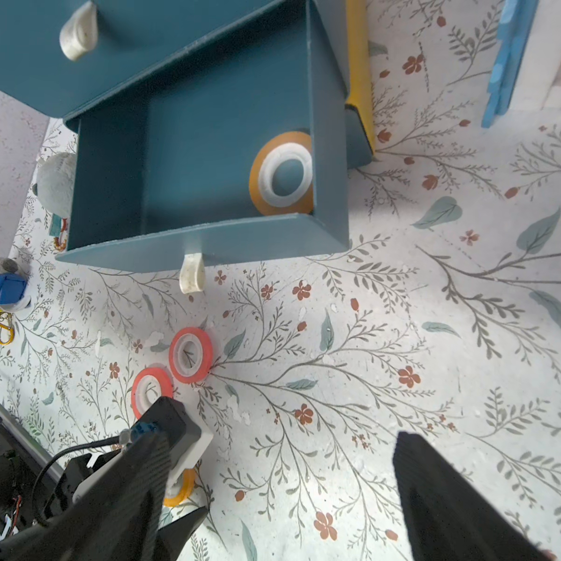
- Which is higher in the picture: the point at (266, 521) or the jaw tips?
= the jaw tips
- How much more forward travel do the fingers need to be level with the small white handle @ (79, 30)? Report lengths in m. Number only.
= 0.105
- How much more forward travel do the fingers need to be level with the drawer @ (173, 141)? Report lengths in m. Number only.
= 0.219
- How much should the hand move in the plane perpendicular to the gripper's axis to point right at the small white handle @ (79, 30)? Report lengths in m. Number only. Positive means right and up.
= -0.090, 0.116
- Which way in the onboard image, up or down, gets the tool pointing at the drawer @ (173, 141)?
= up
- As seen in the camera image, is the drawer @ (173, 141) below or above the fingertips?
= above
